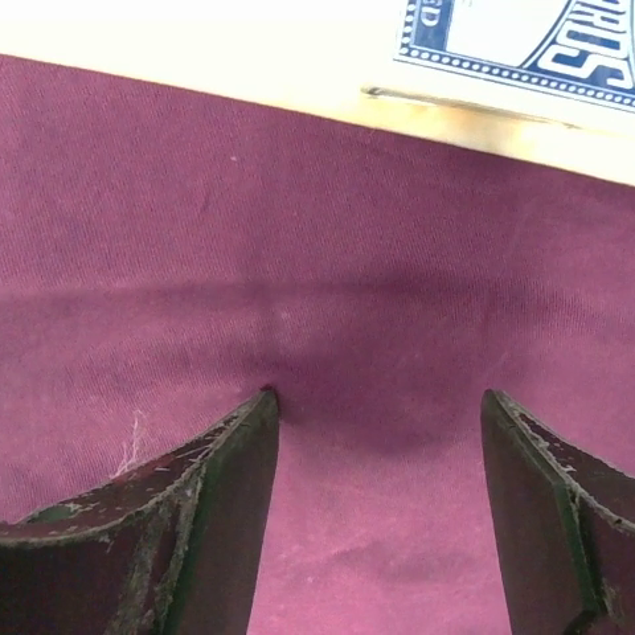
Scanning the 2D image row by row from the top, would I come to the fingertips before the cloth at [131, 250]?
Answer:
no
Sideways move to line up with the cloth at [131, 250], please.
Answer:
left: 5.8 cm
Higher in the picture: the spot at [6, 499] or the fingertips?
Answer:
the fingertips
